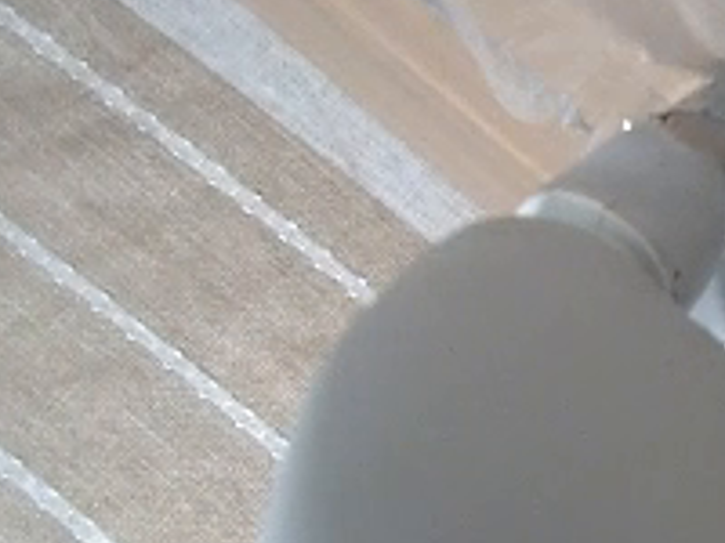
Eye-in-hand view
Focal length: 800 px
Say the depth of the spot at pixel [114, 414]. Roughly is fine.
583 mm

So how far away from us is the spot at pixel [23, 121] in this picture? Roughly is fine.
646 mm

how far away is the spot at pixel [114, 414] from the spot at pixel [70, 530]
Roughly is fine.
68 mm

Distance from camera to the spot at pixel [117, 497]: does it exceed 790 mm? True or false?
false

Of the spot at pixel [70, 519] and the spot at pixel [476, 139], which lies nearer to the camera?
the spot at pixel [476, 139]

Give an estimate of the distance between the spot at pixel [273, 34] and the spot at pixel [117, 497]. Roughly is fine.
292 mm

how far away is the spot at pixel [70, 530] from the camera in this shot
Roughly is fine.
573 mm

